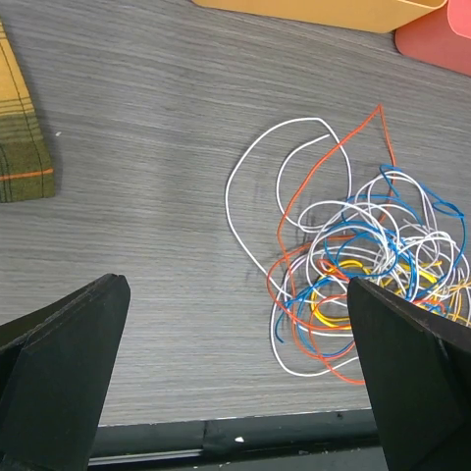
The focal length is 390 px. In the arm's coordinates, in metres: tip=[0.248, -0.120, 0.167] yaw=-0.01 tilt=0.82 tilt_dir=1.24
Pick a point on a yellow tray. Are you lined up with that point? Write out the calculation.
Yellow tray: pixel (367, 15)
Where the gripper would land if lowered vertically: (173, 239)
Gap right in the image ≈ 0.138 m
Gap up in the image ≈ 0.166 m
Image right, in the arm's axes = (cos(yaw), sin(yaw)) = (cos(-0.01), sin(-0.01)) = (1.000, -0.010)
Image up, in the arm's axes = (-sin(yaw), cos(yaw)) = (0.010, 1.000)
Move = gap right × image right + gap up × image up = 0.138 × (1.000, -0.010) + 0.166 × (0.010, 1.000) = (0.140, 0.165) m
Goal = tip + move = (0.248, -0.120) + (0.140, 0.165) = (0.388, 0.045) m
Distance to move = √(0.140² + 0.165²) = 0.216 m
Lined up (within 0.02 m)? 0.216 ≥ 0.02, so no
